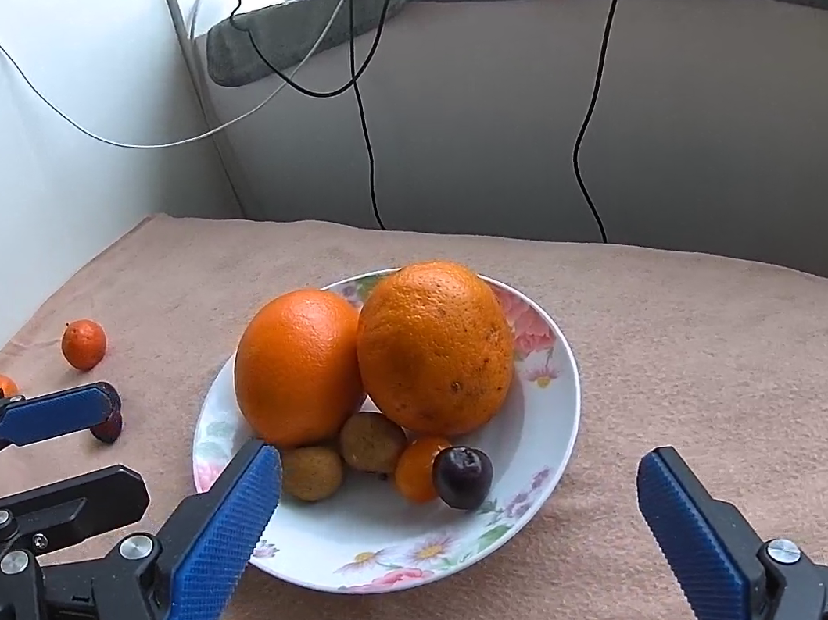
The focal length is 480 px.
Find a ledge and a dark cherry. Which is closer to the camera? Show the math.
Ledge: at (285, 30), depth ≈ 42.8 cm
Dark cherry: at (463, 471), depth ≈ 16.7 cm
Depths: 16.7 < 42.8
Closer to the camera: dark cherry
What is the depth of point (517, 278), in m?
0.302
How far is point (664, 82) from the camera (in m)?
0.336
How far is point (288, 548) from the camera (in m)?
0.163
